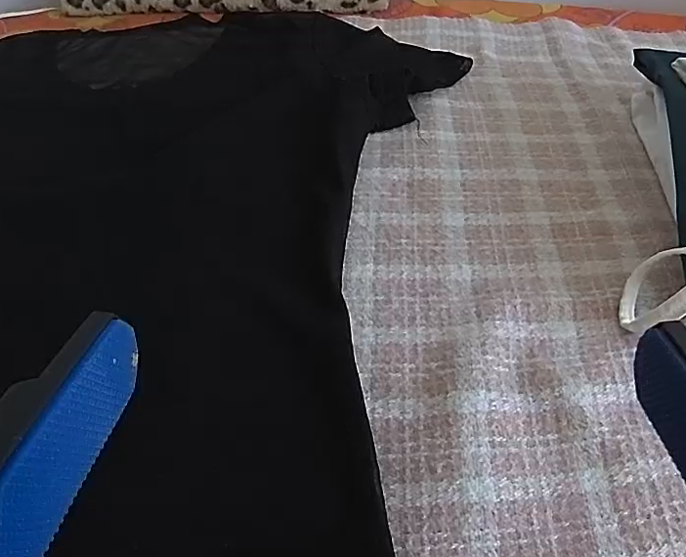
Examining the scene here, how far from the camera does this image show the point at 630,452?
0.853ft

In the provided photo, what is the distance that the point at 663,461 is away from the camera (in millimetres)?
254

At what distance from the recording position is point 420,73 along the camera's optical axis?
461 mm

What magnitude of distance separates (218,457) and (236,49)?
0.37m

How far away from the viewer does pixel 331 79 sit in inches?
17.94

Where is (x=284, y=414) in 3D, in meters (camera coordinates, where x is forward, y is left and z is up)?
(0.266, 0.026, -0.061)

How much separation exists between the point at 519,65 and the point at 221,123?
27.0cm

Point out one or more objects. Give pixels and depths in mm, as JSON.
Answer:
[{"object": "blanket", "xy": [525, 317], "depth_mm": 317}]

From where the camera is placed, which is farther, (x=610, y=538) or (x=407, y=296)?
(x=407, y=296)

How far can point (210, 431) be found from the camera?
26.1 cm

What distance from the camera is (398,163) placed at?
406mm

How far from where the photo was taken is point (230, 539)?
227 mm

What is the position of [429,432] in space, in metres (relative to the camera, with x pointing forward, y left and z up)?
(0.275, -0.039, -0.073)

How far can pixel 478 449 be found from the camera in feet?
0.88

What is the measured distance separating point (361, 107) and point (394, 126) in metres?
0.03

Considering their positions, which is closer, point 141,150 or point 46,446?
point 46,446

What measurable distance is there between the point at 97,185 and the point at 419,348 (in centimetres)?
22.8

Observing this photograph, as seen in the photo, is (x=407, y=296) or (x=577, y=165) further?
(x=577, y=165)
